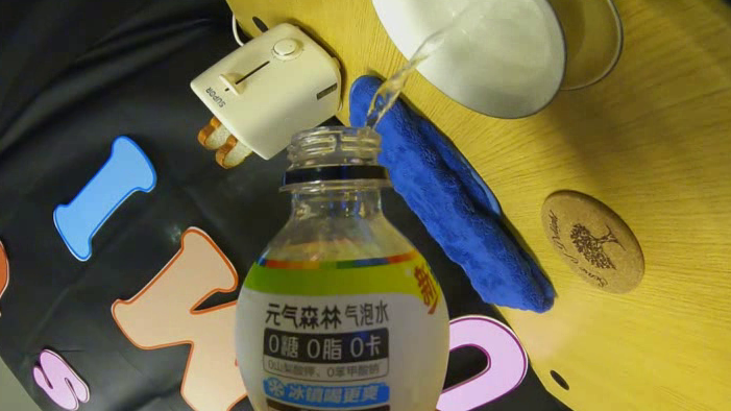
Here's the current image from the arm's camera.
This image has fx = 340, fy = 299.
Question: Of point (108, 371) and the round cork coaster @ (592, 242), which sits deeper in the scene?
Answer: Point (108, 371), it's more distant.

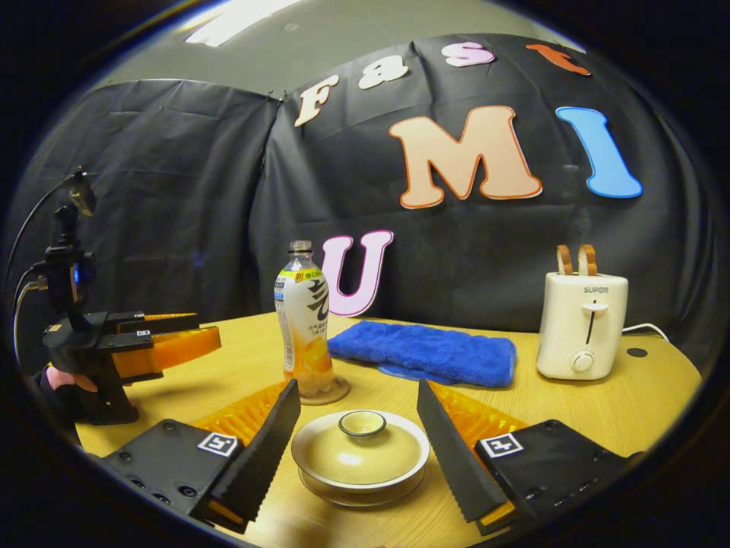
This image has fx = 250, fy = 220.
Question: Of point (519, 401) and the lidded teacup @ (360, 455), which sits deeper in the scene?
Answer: Point (519, 401), it's more distant.

